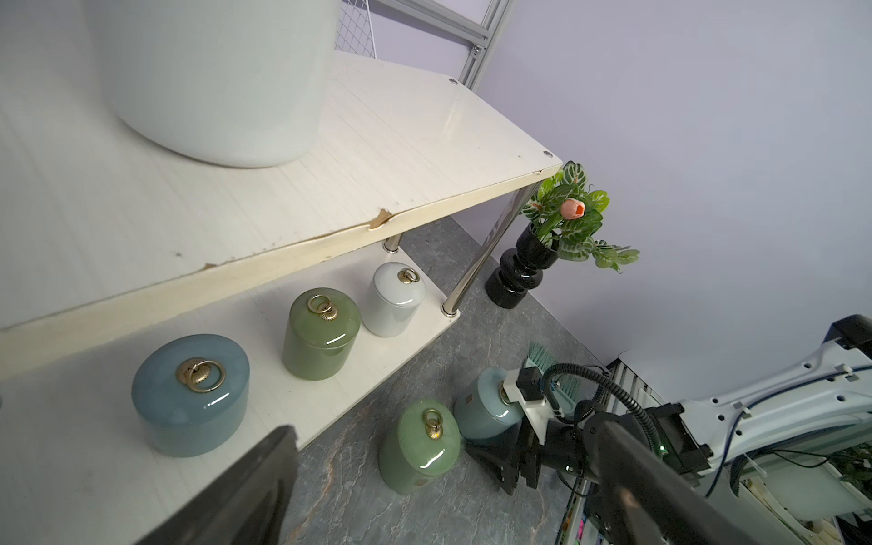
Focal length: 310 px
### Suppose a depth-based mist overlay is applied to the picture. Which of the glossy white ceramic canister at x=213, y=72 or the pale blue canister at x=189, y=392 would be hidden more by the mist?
The pale blue canister

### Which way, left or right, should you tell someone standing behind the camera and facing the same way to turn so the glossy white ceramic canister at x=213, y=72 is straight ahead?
Left

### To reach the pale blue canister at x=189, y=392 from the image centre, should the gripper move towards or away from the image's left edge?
Towards

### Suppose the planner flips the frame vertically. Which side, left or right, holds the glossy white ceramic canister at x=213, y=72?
Left

